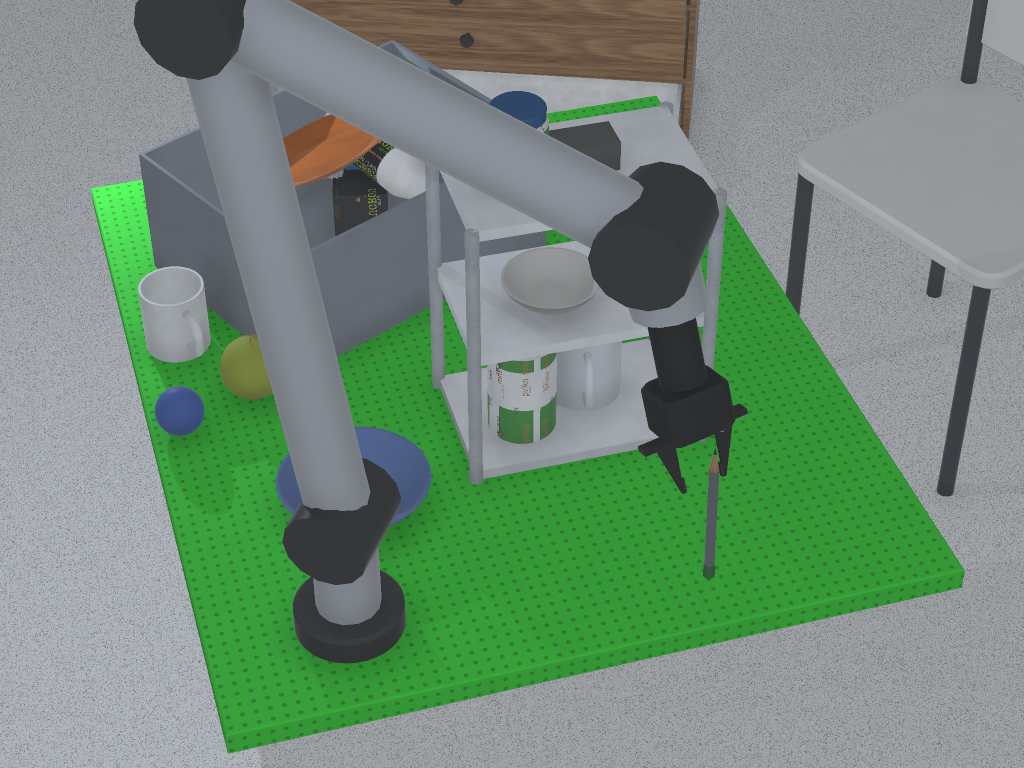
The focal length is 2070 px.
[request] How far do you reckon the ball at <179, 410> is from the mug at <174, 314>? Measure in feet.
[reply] 0.5 ft
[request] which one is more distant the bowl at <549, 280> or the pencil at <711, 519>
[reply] the bowl
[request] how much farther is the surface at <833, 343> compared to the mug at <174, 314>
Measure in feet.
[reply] 4.2 ft
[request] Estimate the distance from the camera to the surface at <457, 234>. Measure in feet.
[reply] 8.3 ft
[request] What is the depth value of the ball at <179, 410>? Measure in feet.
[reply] 7.7 ft
